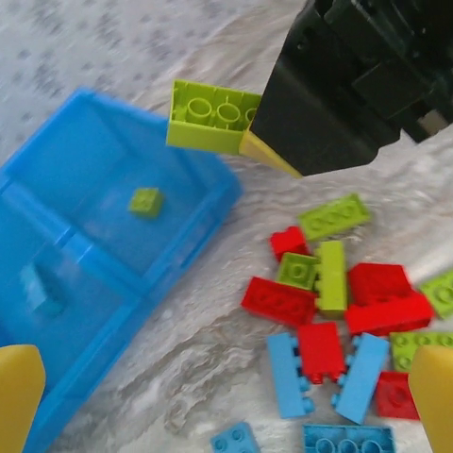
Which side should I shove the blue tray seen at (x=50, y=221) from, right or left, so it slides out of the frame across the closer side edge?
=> right
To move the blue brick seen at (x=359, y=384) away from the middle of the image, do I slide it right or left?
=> right
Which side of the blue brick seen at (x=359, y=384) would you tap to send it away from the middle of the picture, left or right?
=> left
